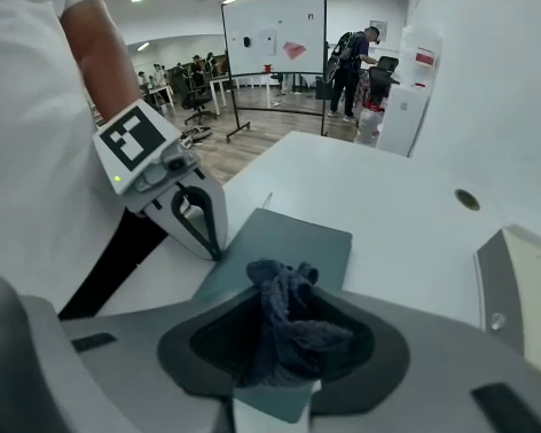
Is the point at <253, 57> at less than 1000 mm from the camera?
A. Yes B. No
B.
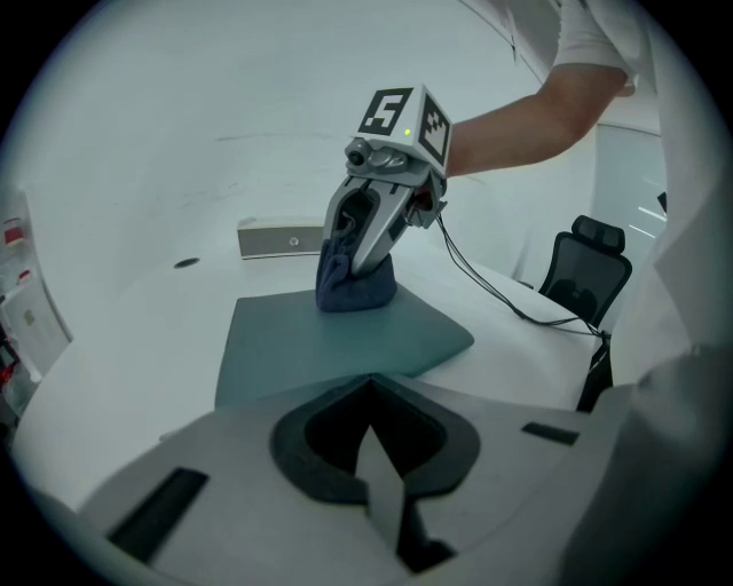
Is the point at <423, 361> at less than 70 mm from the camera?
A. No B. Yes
A.
